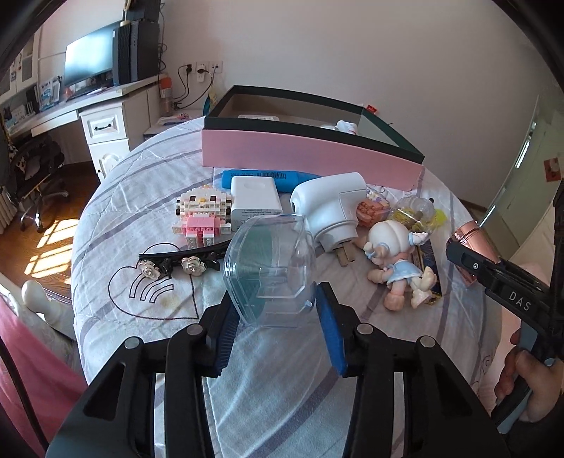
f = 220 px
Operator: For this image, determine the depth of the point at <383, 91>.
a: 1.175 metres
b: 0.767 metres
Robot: a
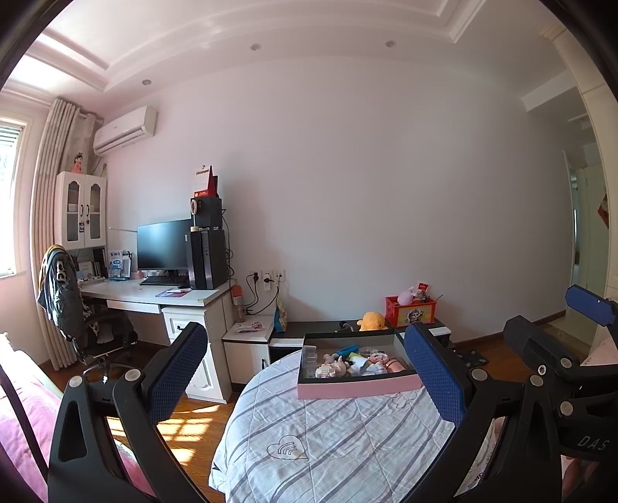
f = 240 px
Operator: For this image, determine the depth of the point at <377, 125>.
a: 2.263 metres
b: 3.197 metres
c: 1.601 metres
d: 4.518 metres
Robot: c
